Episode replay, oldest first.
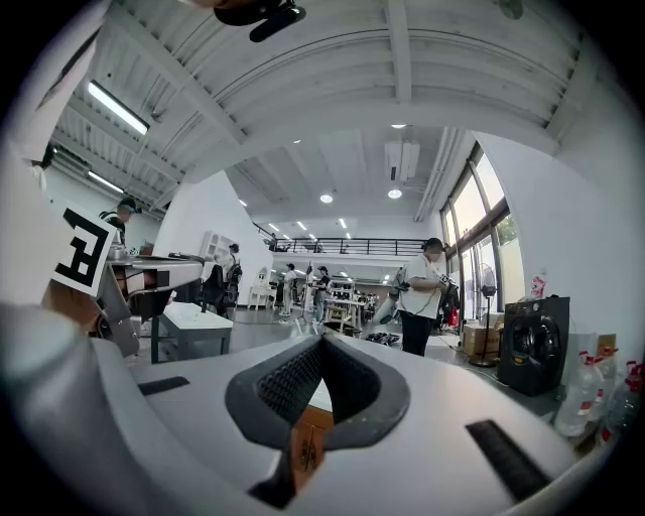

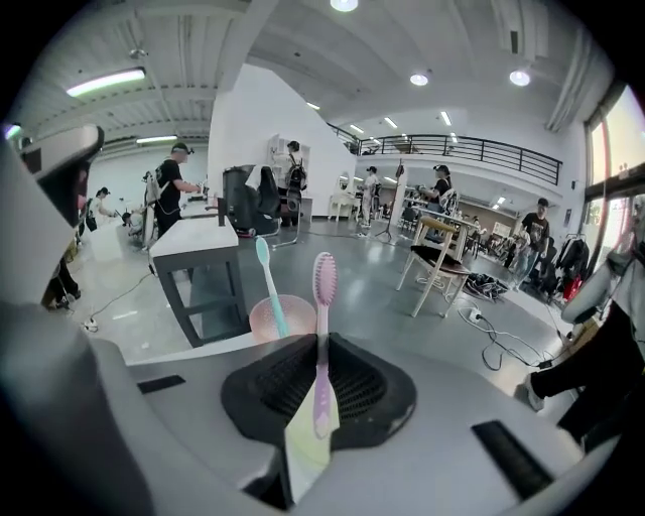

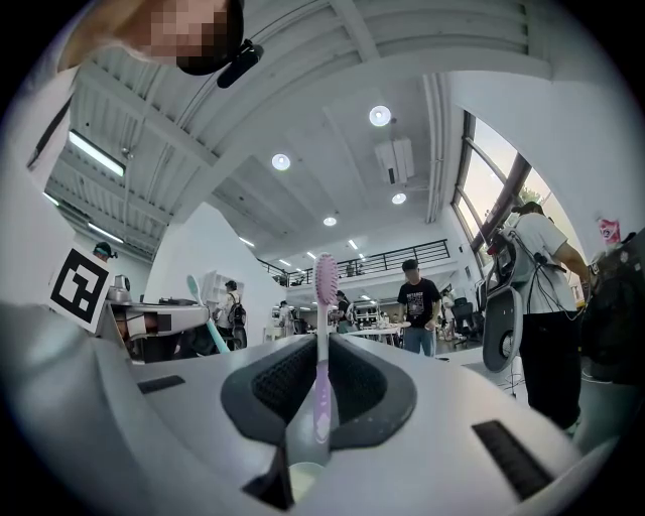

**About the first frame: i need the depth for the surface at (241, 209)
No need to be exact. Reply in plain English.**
4.1 metres, roughly.

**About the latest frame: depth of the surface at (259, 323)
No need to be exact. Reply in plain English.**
I'd estimate 4.0 metres.

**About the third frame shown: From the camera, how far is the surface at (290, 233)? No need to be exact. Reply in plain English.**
The camera is 8.0 metres from the surface at (290, 233).

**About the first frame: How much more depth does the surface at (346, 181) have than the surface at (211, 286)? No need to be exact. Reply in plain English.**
by 4.2 metres

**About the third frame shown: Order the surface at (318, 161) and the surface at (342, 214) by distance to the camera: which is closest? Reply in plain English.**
The surface at (318, 161) is in front.

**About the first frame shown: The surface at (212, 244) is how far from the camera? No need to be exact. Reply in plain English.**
It's 3.2 metres away.

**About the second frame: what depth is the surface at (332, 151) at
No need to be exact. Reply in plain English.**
Estimated at 3.7 metres.

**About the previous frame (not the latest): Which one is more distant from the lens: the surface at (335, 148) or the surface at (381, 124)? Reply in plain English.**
The surface at (381, 124) is the more distant one.

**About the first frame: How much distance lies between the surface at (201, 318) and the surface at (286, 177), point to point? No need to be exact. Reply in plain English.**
Close to 6.9 metres.

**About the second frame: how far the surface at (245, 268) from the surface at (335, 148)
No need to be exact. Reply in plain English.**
Straight line: 4.1 metres.

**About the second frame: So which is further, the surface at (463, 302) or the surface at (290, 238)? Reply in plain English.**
I think the surface at (290, 238).

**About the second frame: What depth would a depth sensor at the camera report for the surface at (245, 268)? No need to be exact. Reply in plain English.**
Estimated at 1.4 metres.

